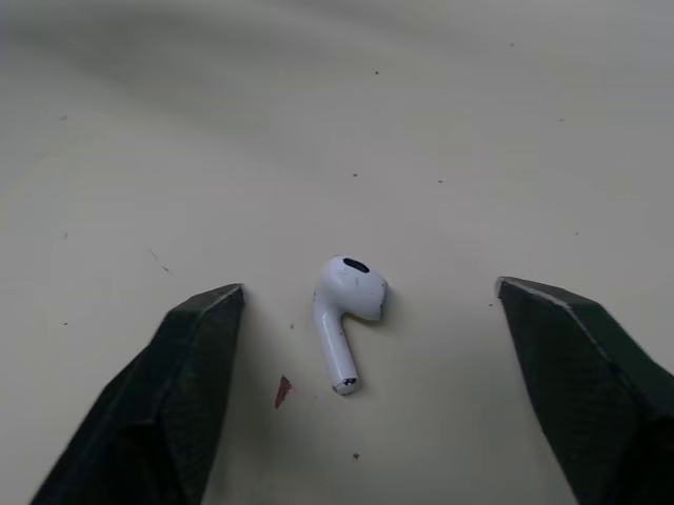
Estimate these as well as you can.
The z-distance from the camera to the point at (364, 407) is 0.09 metres.
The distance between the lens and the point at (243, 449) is 0.09 metres.
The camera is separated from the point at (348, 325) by 0.10 metres.
